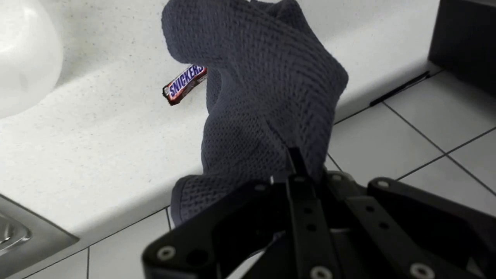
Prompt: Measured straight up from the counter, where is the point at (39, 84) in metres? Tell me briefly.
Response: Measured up from the counter, the point at (39, 84) is at 0.052 m.

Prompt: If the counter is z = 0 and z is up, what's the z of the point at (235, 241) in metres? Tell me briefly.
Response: Measured up from the counter, the point at (235, 241) is at 0.389 m.

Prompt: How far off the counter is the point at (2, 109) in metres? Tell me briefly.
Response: The point at (2, 109) is 0.053 m above the counter.

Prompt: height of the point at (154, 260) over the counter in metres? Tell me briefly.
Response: Relative to the counter, the height of the point at (154, 260) is 0.396 m.

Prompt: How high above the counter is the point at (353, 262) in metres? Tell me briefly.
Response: Measured up from the counter, the point at (353, 262) is at 0.417 m.

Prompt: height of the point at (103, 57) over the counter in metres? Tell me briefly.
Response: Relative to the counter, the height of the point at (103, 57) is 0.000 m.

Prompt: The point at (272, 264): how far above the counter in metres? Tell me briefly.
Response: The point at (272, 264) is 0.409 m above the counter.

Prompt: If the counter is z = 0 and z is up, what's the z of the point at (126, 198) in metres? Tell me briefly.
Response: The point at (126, 198) is 0.000 m above the counter.

